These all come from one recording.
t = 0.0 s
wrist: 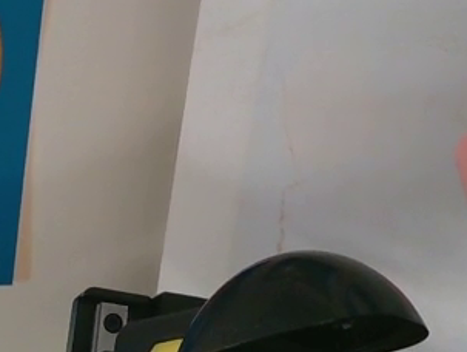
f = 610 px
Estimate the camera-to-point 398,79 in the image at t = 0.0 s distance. around 0.347 m
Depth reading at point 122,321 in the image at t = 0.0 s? around 0.184 m
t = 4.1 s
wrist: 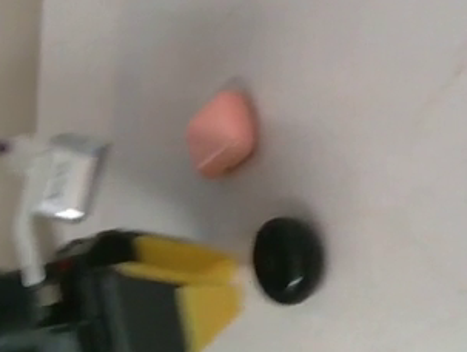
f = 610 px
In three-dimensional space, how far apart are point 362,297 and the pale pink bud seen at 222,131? around 0.133 m
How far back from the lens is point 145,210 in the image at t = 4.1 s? around 0.493 m
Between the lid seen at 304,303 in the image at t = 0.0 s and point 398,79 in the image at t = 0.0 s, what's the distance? around 0.277 m
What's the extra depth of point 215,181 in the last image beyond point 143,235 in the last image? around 0.055 m
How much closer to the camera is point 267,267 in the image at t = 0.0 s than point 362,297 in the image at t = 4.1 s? 0.201 m
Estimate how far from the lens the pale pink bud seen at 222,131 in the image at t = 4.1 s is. around 0.372 m
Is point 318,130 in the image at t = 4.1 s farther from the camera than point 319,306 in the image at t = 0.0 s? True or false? true
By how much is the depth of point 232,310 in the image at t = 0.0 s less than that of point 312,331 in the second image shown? 0.235 m
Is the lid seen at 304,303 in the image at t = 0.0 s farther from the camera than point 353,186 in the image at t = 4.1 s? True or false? false
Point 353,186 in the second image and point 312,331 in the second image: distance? around 0.087 m
